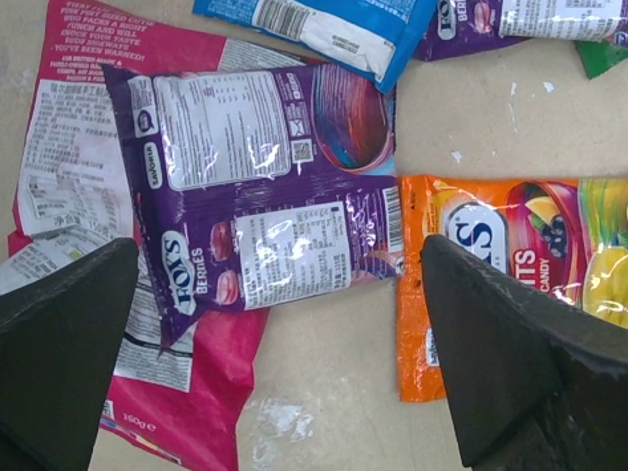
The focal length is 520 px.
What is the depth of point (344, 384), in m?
0.32
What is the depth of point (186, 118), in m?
0.25
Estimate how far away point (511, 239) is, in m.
0.30
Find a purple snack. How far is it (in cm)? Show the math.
Location: (263, 183)
Edges: (134, 206), (393, 150)
Span in pixels = sqrt((393 - 134)**2 + (206 - 150)**2) = 265 px
Physical span ~ 14.2 cm
Distance from the camera = focal length * physical span / span in pixels = 520 * 14.2 / 265 = 27.9 cm
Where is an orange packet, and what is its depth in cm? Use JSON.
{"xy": [606, 246], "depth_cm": 29.1}
